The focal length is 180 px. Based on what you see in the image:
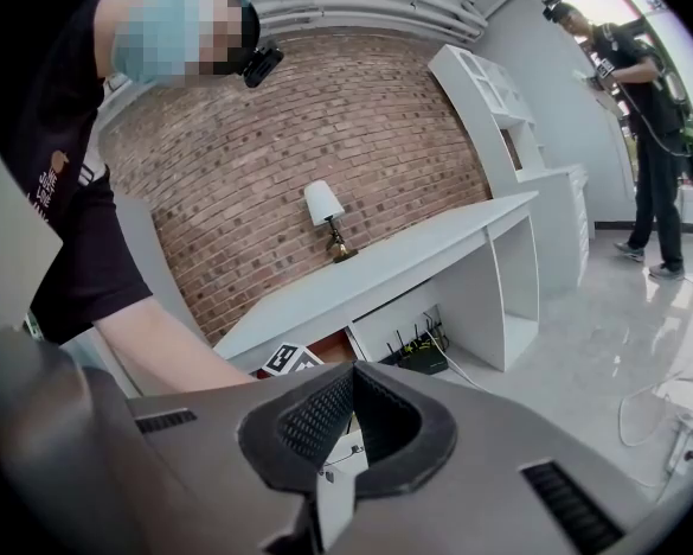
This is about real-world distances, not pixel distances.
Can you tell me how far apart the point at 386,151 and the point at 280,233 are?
805 millimetres

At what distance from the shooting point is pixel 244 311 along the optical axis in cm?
89.9

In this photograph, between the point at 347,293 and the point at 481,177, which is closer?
the point at 347,293

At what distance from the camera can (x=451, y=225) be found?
560mm

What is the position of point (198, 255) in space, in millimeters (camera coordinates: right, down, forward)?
(-796, -112, 800)

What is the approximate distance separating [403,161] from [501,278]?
918mm

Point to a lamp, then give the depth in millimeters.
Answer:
(329, 218), 825 millimeters

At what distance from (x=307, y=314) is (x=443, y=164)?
52.77 inches

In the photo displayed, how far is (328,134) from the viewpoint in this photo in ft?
2.79

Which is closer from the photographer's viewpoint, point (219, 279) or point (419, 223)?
point (219, 279)

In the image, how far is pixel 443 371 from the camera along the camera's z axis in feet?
2.86

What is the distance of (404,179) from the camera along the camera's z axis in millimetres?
986

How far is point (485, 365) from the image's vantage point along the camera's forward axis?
74.8 cm

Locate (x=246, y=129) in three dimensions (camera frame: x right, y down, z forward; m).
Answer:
(-0.566, -0.821, 0.748)

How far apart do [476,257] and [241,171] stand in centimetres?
118.4

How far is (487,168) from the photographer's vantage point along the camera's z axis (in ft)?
3.27

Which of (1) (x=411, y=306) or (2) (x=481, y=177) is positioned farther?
(2) (x=481, y=177)

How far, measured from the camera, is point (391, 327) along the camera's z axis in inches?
38.74
